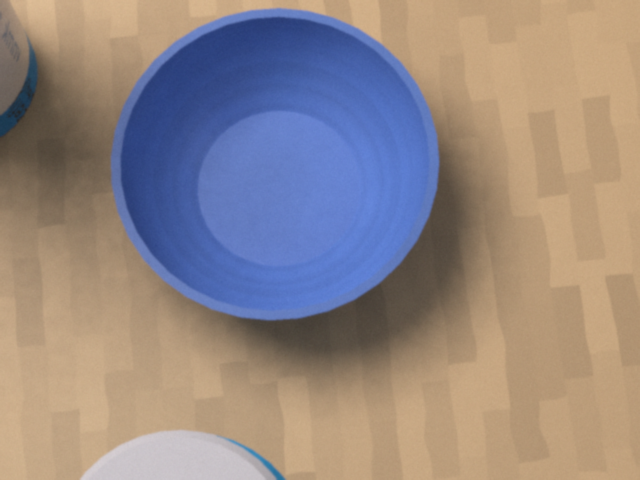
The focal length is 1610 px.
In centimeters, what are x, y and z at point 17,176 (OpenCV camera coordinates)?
(-10.1, -2.1, 53.9)

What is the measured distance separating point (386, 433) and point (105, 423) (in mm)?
90

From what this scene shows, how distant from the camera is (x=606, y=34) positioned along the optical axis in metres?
0.55

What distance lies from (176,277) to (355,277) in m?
0.06

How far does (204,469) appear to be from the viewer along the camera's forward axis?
1.221ft

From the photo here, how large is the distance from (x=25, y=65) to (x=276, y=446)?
0.485 ft

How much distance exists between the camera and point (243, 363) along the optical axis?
1.705 ft

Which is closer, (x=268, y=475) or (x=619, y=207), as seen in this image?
(x=268, y=475)

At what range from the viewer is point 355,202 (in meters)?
0.53

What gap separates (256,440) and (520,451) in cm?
8.4

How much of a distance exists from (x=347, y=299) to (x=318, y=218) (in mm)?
46

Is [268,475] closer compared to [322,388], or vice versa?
[268,475]

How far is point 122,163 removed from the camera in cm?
50.6

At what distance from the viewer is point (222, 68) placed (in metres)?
0.53

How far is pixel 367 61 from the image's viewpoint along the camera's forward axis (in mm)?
520

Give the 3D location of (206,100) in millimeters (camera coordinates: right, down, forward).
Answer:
(-37, -46, 532)

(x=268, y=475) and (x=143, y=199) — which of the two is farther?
(x=143, y=199)

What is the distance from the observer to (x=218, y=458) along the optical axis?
1.223 ft

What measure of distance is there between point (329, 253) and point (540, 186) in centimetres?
7.4

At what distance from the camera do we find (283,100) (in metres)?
0.54

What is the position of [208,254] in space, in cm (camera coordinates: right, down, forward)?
(-3.6, 0.5, 52.2)
